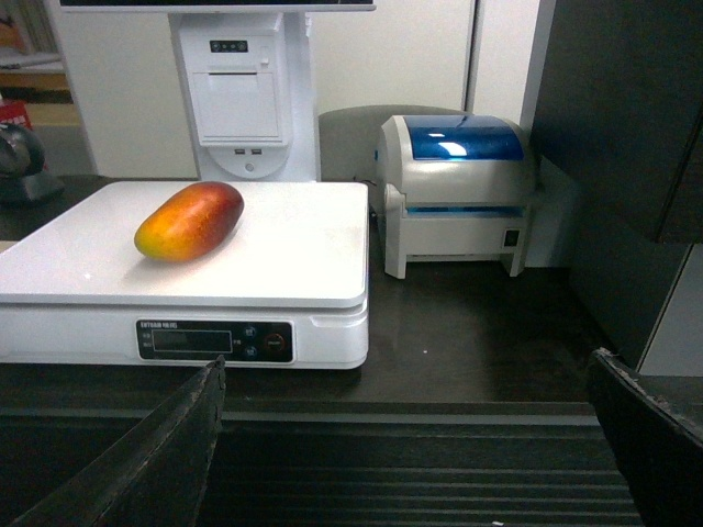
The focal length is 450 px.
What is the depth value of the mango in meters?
0.385 metres

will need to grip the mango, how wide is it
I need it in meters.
0.060 metres

